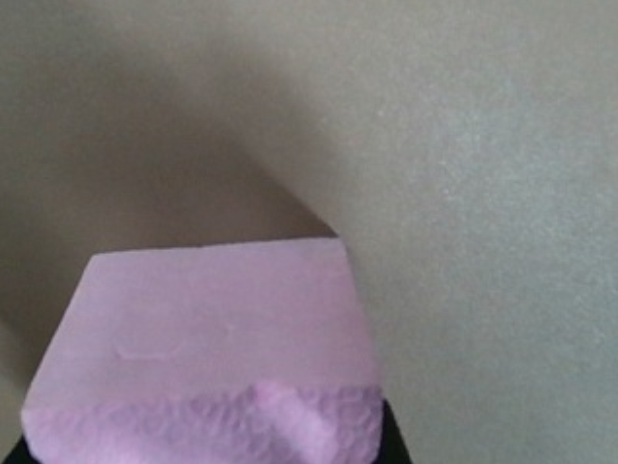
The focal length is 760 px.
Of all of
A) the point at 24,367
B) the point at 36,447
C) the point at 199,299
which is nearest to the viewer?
the point at 36,447

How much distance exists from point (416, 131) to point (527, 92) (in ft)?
0.087

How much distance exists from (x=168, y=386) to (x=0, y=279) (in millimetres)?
72

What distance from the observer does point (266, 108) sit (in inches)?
6.64

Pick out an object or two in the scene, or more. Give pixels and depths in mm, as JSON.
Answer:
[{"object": "pink cube", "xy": [203, 447], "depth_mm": 130}]

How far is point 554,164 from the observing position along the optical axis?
0.591 ft

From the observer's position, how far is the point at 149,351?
139mm

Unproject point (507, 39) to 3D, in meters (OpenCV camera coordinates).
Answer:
(0.044, -0.043, 0.168)

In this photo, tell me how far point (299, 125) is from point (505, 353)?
0.081m

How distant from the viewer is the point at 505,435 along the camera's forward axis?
0.209m

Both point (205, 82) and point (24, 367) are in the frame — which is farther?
point (24, 367)

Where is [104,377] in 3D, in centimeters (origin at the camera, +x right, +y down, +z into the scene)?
(-3.6, 2.5, 13.2)

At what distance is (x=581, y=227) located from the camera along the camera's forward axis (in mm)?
187

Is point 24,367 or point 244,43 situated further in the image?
point 24,367

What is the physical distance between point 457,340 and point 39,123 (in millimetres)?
115

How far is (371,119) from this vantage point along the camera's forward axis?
172 mm

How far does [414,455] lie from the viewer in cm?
20.9

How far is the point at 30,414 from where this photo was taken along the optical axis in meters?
0.125
